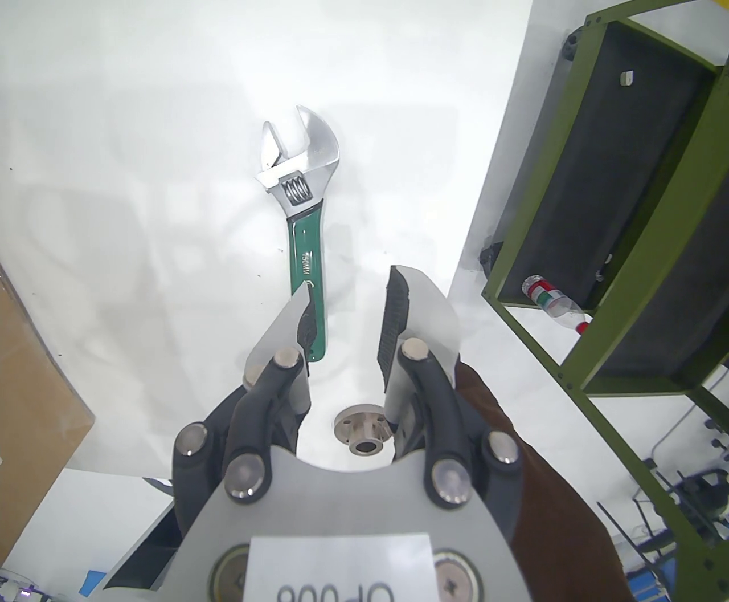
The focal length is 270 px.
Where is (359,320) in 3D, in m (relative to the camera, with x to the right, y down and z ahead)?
(0.005, 0.019, 0.188)

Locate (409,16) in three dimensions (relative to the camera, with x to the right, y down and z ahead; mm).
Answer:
(25, -116, 105)

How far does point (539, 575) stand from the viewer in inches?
13.85

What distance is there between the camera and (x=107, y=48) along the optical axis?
10.6 centimetres

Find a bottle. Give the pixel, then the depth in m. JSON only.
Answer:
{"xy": [555, 299], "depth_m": 0.663}

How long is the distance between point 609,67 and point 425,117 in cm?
73.6

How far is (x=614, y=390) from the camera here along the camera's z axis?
0.494 m

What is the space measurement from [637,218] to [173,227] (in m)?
1.040

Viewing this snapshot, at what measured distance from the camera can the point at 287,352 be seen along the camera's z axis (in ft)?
0.288

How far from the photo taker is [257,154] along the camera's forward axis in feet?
0.435

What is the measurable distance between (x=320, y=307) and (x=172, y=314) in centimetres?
9.9

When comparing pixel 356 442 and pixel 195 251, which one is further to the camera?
pixel 356 442

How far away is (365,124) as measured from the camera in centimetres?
12.7

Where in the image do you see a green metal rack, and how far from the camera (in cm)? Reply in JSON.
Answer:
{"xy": [568, 188], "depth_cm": 62.6}

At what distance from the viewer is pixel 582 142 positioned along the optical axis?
569 mm

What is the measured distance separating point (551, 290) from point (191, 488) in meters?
0.841

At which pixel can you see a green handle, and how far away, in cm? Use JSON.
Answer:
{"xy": [307, 228], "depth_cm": 14.6}

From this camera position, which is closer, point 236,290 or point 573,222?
point 236,290

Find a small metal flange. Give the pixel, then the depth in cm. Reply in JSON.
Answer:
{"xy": [365, 430], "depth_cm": 23.1}

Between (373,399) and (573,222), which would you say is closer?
(373,399)

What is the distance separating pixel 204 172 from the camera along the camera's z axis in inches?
5.36
